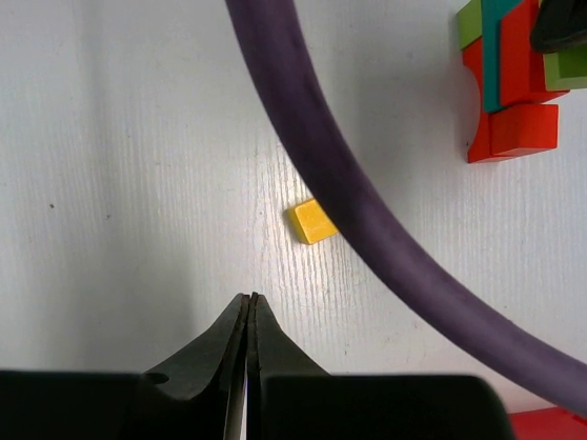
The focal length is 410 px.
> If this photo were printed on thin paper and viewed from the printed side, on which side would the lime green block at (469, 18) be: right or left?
Right.
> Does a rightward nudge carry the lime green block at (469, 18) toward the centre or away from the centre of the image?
Away from the centre.
